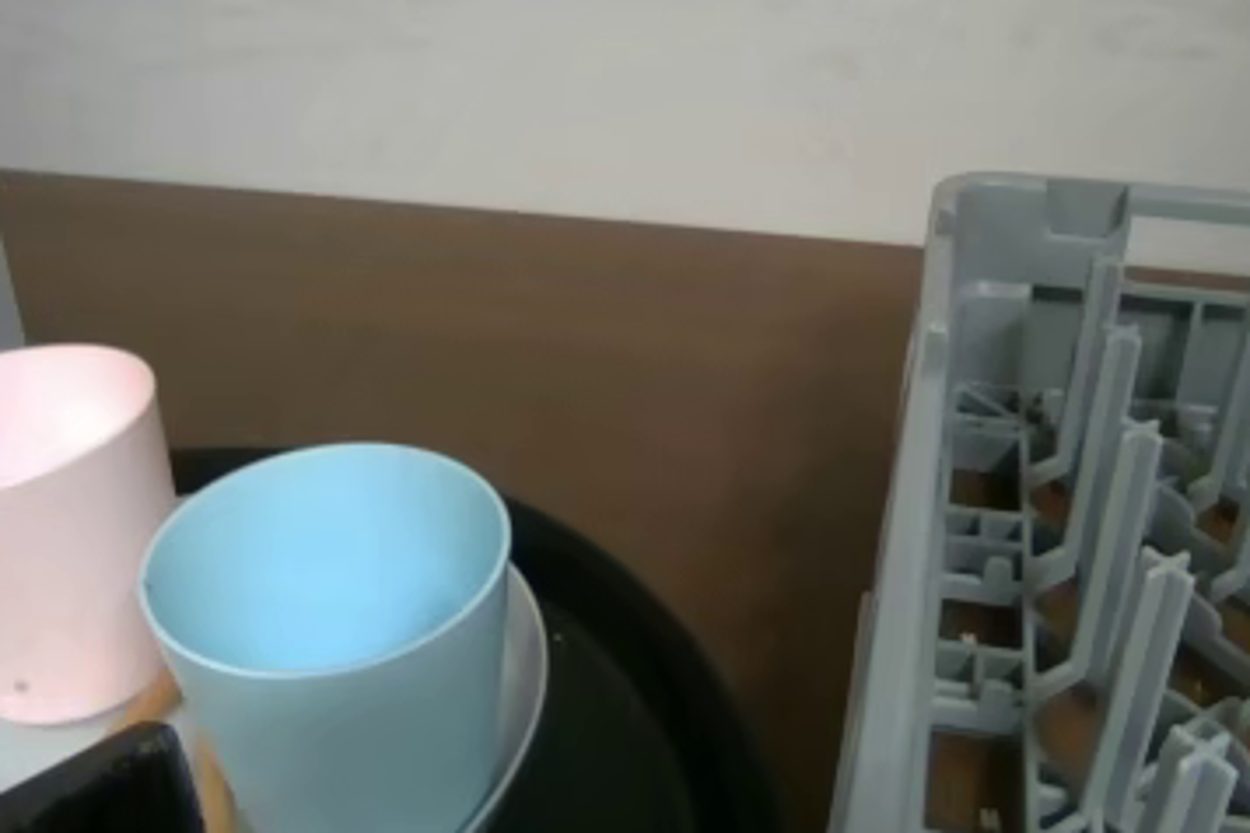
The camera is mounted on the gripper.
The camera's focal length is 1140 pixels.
Question: If this photo were flipped vertically, top to bottom, would the small blue cup at (327, 568) be on the left or right side of the pink cup at (29, 491)?
[1] left [2] right
Answer: [2]

Question: Is pulling the small blue cup at (327, 568) to the right in the photo a way to move it away from the pink cup at (29, 491)?
[1] yes [2] no
Answer: [1]

